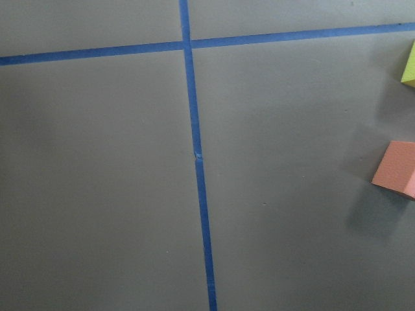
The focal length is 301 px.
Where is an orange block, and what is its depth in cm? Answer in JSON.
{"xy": [396, 178], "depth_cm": 35.0}
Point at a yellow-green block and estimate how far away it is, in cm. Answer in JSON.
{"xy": [410, 64], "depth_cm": 37.0}
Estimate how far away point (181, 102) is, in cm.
36.8
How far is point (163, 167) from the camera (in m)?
0.375
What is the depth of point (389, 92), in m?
0.381
